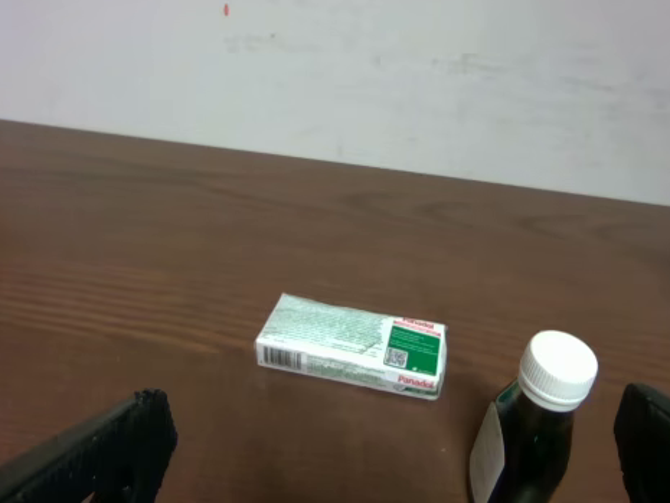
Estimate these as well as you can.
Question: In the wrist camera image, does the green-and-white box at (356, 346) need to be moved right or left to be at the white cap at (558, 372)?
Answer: right

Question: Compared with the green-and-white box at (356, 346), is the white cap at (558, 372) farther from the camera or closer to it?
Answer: closer

